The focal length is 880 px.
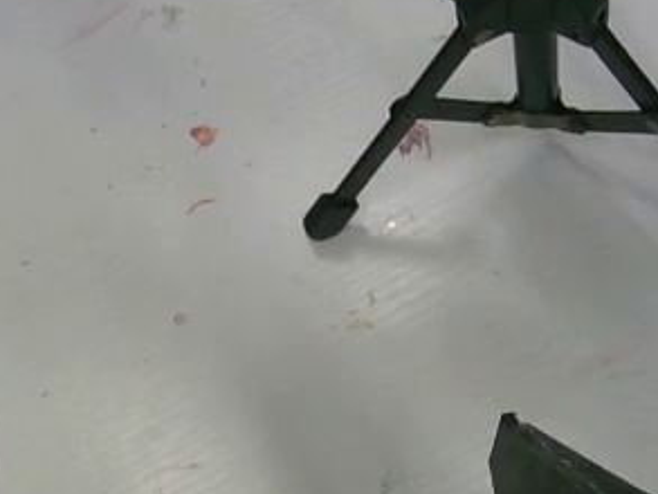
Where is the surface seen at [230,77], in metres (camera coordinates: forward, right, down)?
(0.398, -0.044, -0.075)

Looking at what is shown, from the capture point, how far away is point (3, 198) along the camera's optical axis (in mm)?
398

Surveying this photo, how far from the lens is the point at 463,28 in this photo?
260 mm

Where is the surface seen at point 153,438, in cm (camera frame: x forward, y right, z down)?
(32.5, -6.6, 7.3)

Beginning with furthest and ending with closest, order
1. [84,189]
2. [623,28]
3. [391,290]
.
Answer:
[84,189] → [623,28] → [391,290]

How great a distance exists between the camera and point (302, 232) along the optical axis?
0.35m

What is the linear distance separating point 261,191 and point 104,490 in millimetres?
135

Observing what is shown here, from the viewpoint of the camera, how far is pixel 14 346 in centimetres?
35.9

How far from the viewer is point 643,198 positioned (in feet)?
1.07

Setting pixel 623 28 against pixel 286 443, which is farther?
pixel 623 28

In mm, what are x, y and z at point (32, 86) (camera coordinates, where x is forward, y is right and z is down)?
(425, -143, -77)

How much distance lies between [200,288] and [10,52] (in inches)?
7.07

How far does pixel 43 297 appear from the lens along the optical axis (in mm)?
367

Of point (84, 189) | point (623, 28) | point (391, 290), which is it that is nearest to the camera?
point (391, 290)

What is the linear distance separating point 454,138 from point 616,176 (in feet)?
0.21

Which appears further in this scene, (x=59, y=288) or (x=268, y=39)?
(x=268, y=39)

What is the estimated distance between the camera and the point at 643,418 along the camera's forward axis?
290 mm

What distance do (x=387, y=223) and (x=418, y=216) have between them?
0.01 m

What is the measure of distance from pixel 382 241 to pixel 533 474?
219 mm

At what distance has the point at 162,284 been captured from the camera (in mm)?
356

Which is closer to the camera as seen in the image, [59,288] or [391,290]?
[391,290]

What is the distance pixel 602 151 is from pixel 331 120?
108mm

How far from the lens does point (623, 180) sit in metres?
0.33
